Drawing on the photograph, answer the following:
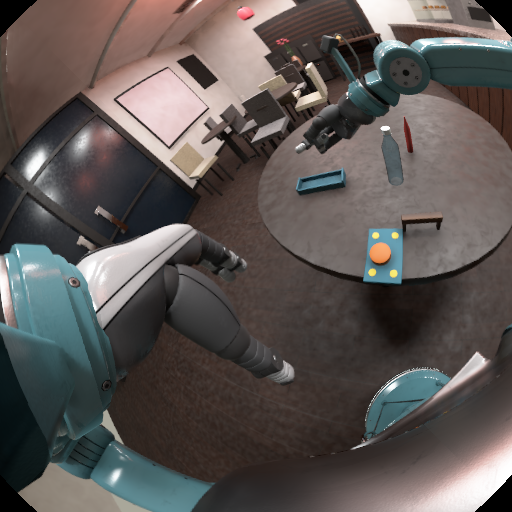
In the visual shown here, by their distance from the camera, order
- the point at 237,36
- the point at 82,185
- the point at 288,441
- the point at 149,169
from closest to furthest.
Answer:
the point at 288,441, the point at 82,185, the point at 149,169, the point at 237,36

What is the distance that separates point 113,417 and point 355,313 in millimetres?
3845

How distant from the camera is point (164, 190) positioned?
300.4 cm

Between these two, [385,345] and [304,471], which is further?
[385,345]

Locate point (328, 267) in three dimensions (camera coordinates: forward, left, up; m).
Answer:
(0.541, -0.202, -0.032)

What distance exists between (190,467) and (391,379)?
1832mm

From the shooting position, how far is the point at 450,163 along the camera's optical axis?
1.327ft

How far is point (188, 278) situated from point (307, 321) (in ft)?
4.370

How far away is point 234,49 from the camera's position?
11.332ft

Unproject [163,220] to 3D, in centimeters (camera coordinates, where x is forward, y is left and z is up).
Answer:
(300.5, 149.1, 57.2)

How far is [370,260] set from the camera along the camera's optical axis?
0.466 m

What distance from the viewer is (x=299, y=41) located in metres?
2.741

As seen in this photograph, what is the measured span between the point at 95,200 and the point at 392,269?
3.176 metres

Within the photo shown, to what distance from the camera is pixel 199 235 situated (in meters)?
0.139

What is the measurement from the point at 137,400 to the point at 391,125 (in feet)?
11.510

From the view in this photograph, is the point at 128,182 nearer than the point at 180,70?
Yes

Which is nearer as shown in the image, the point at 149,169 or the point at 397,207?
the point at 397,207

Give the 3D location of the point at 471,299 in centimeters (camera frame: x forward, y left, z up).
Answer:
(66.7, -123.5, -24.9)

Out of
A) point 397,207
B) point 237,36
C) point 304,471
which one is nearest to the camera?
point 304,471

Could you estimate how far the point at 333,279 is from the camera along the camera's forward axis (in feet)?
4.350

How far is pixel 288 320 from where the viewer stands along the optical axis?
4.507 feet

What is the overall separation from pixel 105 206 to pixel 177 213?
124.3cm

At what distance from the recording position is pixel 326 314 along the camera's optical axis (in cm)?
123.2
